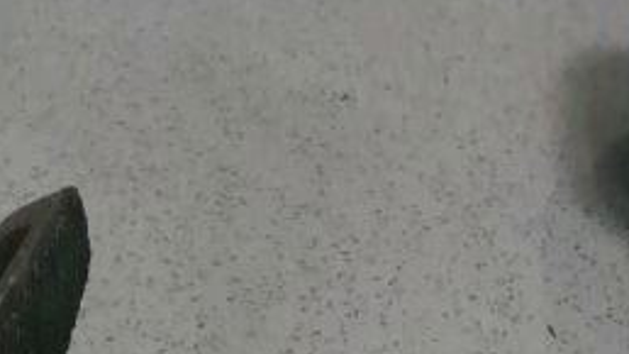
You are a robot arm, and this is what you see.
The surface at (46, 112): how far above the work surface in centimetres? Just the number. 0.0
